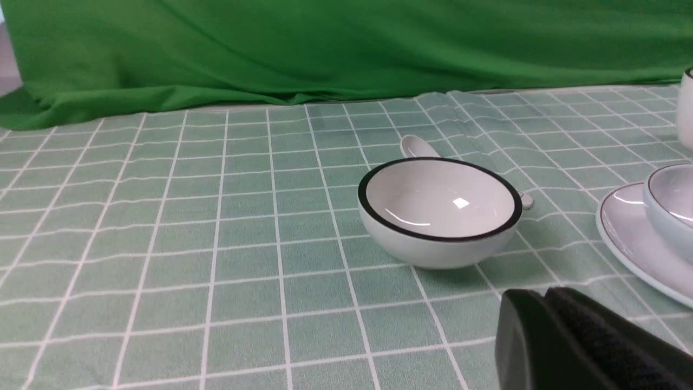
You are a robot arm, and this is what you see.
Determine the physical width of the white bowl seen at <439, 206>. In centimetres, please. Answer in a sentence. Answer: The real-world width of the white bowl seen at <439, 206> is close to 10.7 cm.
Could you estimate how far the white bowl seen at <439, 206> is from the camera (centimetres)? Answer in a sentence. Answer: The depth of the white bowl seen at <439, 206> is 37.6 cm.
